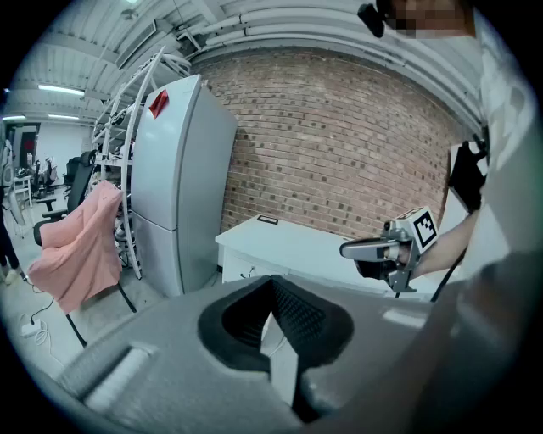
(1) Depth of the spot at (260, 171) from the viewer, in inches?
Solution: About 41.2 inches.
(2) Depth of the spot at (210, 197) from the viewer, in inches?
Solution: About 35.8 inches.
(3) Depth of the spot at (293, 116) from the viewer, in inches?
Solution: About 35.4 inches.
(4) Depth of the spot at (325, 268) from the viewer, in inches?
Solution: About 20.9 inches.
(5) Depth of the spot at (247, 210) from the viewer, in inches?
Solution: About 44.9 inches.
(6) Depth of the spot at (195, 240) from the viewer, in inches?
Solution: About 33.2 inches.
